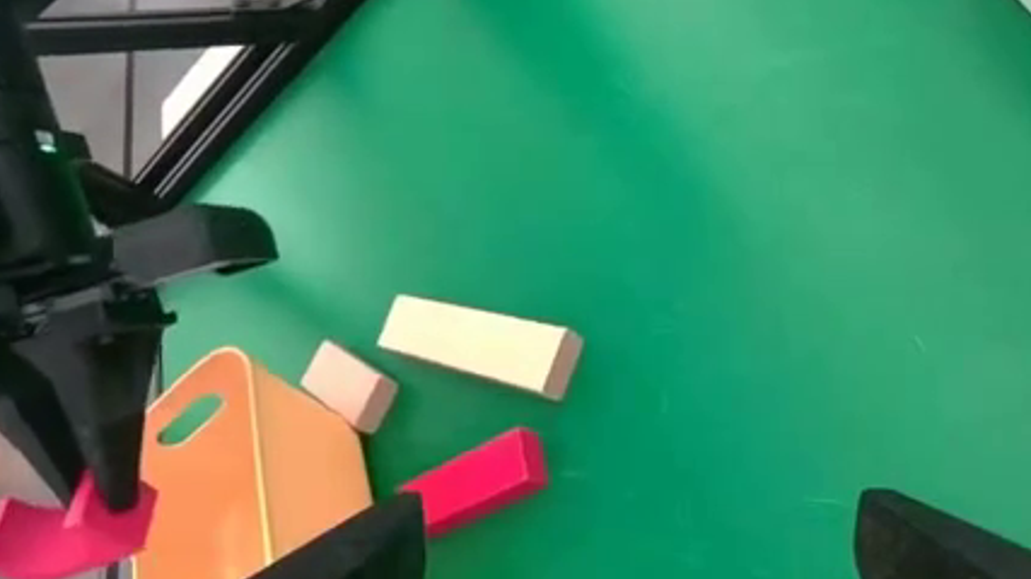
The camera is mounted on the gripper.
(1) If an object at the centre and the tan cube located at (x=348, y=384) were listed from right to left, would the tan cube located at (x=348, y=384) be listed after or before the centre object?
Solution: after
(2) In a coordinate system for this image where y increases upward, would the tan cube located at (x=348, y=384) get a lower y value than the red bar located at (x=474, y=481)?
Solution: no
